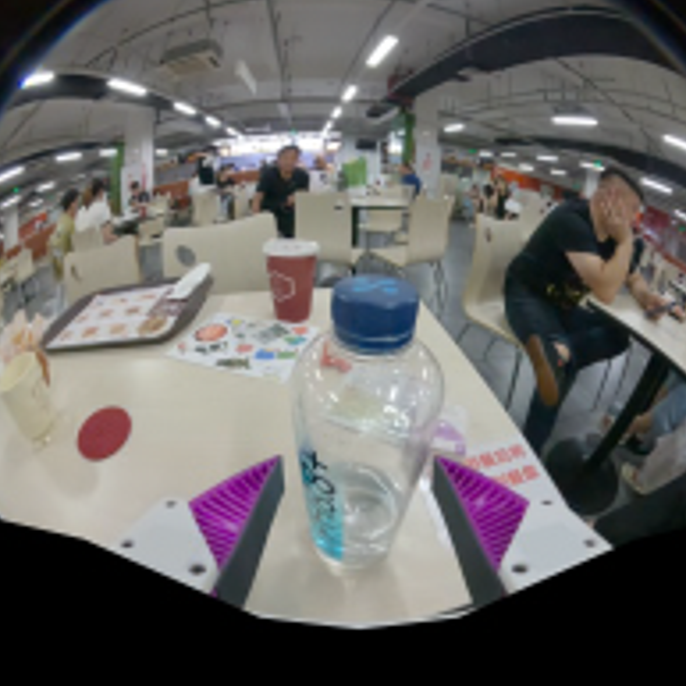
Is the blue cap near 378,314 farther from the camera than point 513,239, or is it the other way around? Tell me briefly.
That would be point 513,239.
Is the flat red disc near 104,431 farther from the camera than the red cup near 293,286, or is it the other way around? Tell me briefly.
That would be the red cup.
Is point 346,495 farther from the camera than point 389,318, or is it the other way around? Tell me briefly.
That would be point 346,495.
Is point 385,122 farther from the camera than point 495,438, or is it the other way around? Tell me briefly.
That would be point 385,122.
